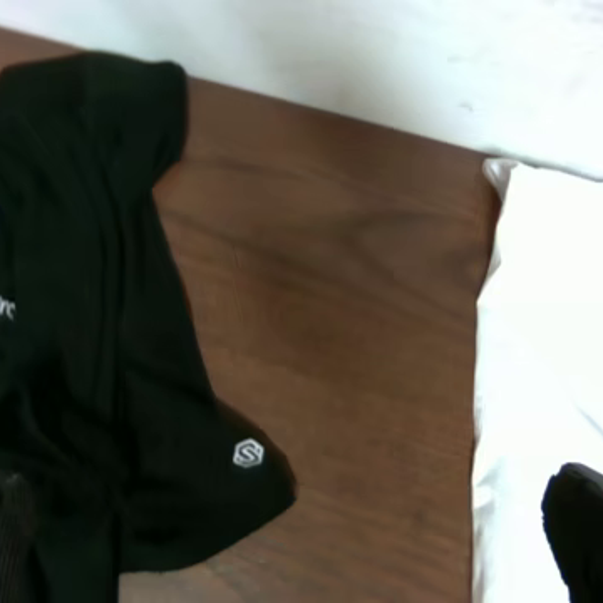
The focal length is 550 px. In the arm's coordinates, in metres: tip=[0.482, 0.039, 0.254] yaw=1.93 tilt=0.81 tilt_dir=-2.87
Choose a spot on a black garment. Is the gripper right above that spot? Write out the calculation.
Black garment: at (42, 253)
Spot straight below the gripper: (248, 500)
Gap right in the picture ≈ -0.141 m
Gap up in the picture ≈ 0.151 m
Picture right, in the arm's axes = (cos(yaw), sin(yaw)) = (cos(1.93), sin(1.93)) = (-0.352, 0.936)
Picture up, in the arm's axes = (-sin(yaw), cos(yaw)) = (-0.936, -0.352)
Move = gap right × picture right + gap up × picture up = -0.141 × (-0.352, 0.936) + 0.151 × (-0.936, -0.352) = (-0.092, -0.185) m
Goal = tip + move = (0.482, 0.039) + (-0.092, -0.185) = (0.390, -0.146) m
Distance to move = √((-0.092)² + (-0.185)²) = 0.207 m
Lined up (within 0.02 m)? 0.207 ≥ 0.02, so no
